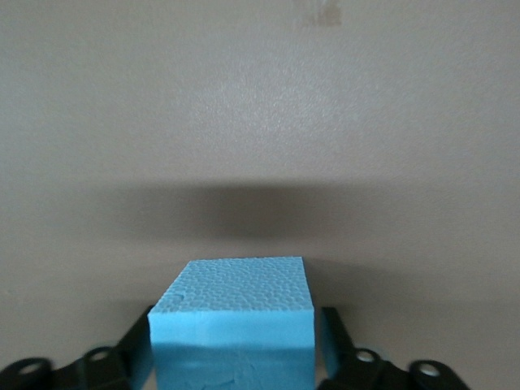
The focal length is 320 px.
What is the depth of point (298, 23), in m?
0.142
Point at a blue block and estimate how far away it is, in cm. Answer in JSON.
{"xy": [231, 325], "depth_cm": 11.0}
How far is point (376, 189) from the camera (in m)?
0.153
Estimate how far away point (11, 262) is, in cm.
16.5
